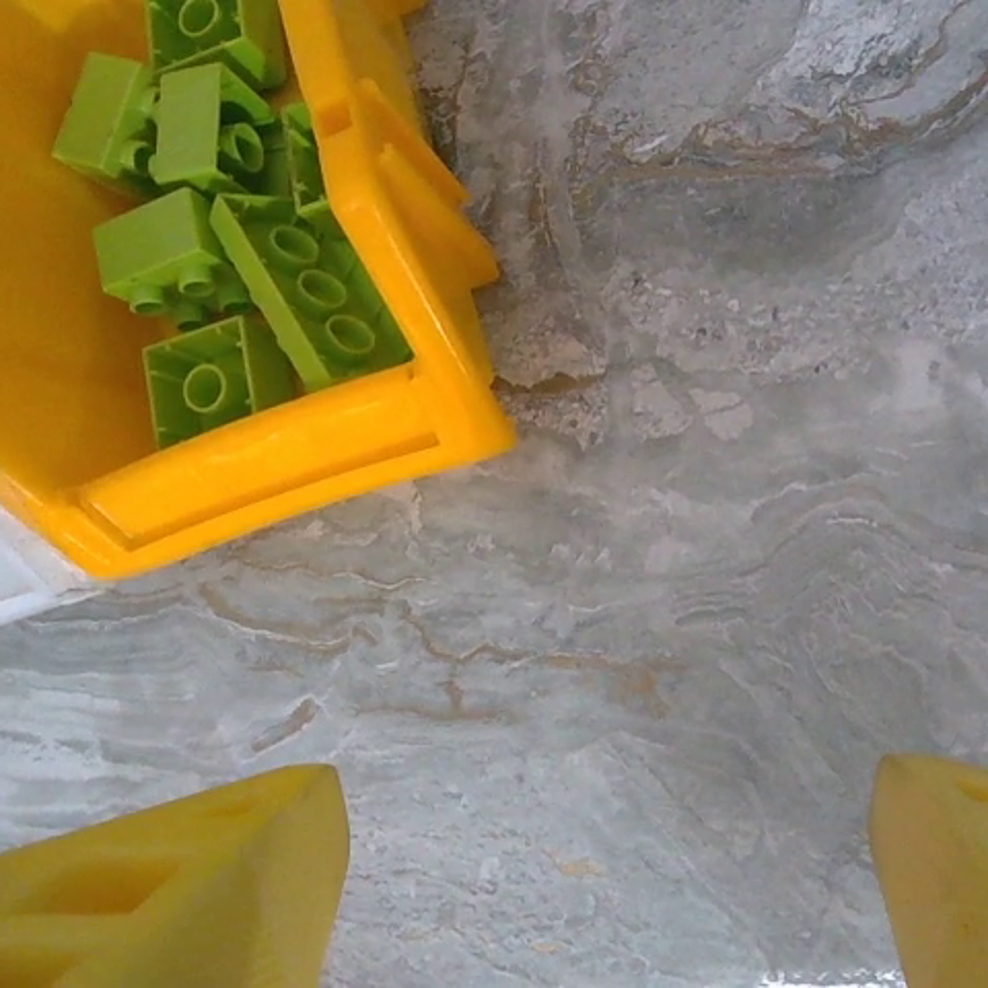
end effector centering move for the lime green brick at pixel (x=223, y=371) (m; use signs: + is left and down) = [0.10, -0.01]
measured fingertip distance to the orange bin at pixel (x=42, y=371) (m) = 0.19
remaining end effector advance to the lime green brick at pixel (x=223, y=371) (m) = 0.14
